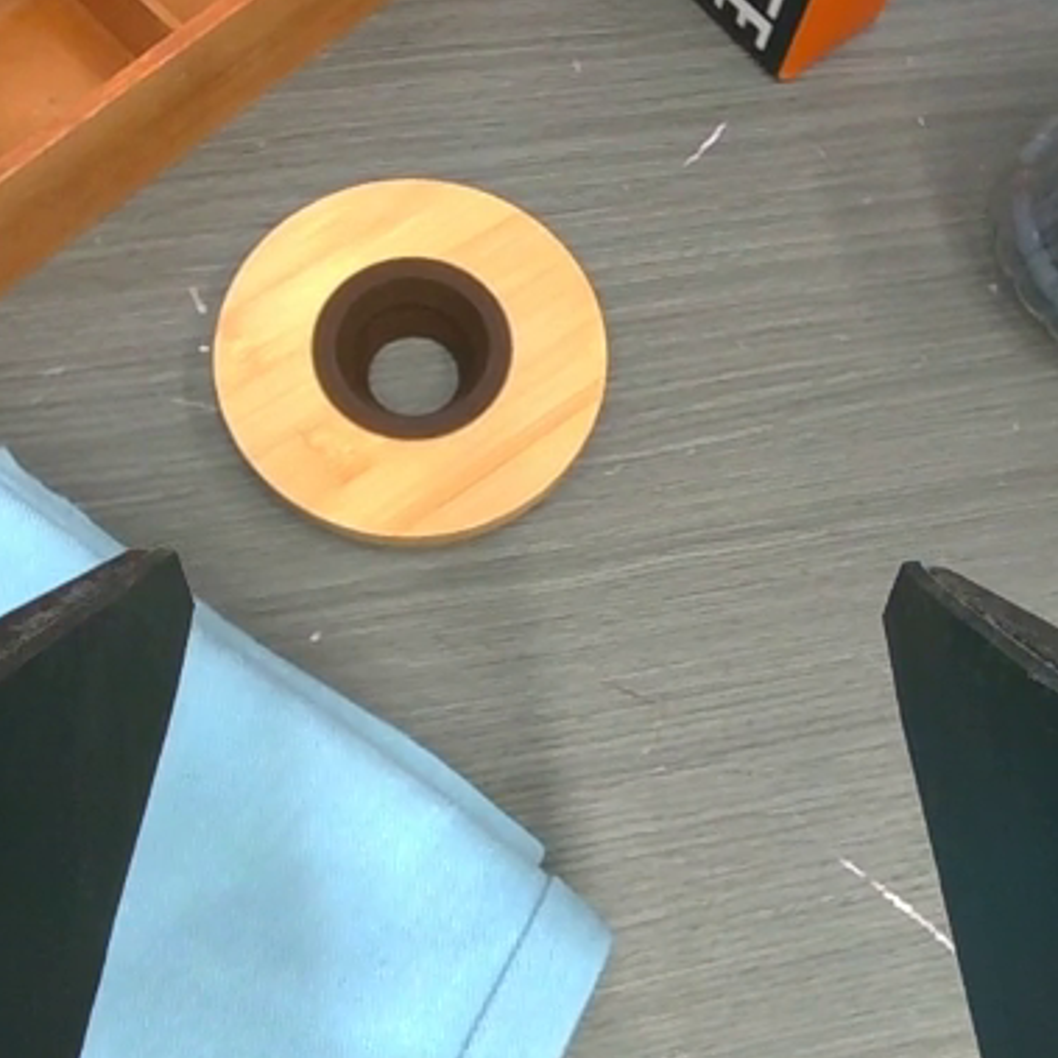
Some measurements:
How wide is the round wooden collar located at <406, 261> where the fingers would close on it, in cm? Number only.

11.9

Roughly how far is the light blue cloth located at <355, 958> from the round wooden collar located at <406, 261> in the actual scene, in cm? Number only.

20.2

